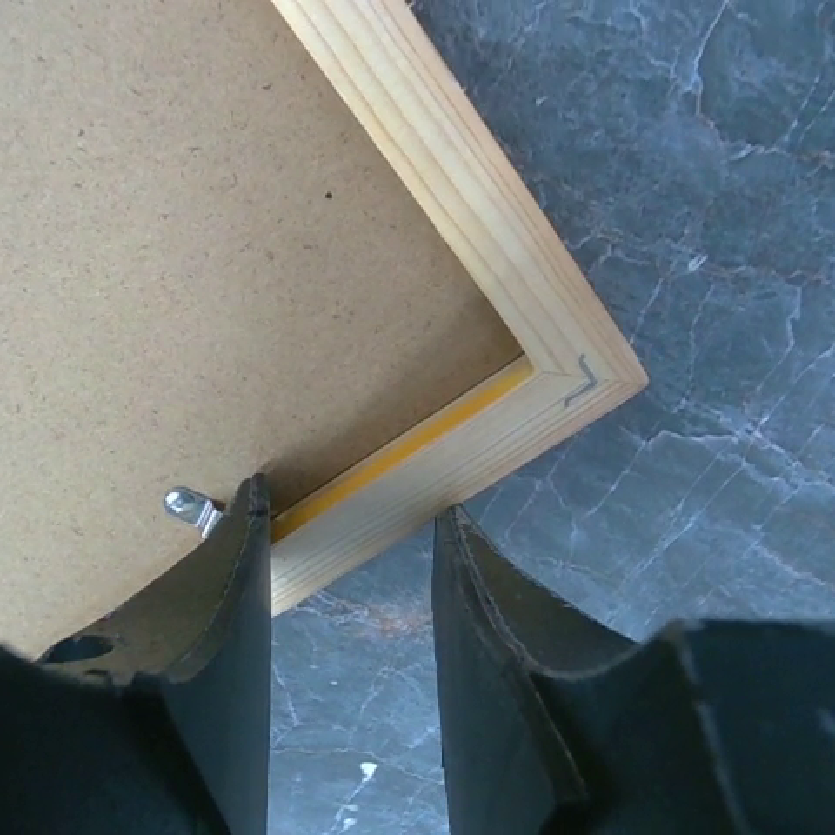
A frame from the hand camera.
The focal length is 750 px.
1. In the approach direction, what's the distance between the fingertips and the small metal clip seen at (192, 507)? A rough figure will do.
roughly 7 mm
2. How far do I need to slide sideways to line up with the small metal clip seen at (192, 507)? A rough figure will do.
37 mm left
